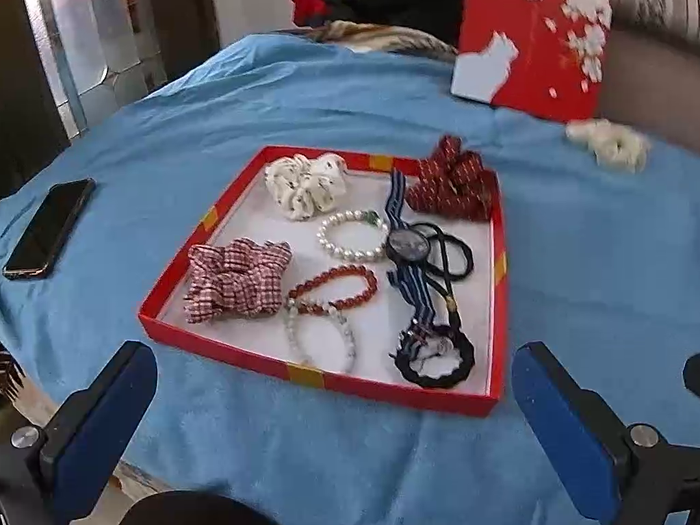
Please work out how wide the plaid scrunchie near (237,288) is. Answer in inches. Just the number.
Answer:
2.9
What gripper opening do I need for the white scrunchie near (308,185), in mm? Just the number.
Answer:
75
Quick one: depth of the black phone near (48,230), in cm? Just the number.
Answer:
41.3
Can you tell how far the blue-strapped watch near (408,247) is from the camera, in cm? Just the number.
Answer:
34.7
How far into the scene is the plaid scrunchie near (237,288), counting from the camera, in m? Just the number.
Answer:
0.302
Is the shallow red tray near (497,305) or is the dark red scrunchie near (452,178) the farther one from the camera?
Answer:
dark red scrunchie
